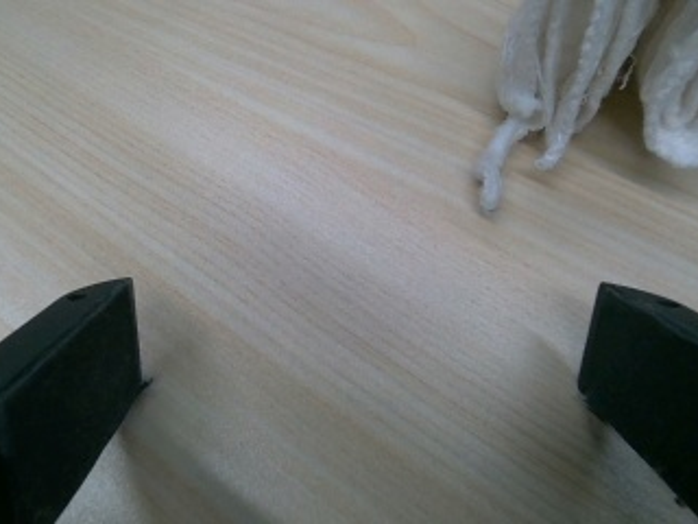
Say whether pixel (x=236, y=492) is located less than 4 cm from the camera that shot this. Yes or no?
No.
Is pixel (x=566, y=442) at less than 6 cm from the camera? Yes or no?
No.
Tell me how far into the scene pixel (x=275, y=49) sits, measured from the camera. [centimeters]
~14.2 cm.
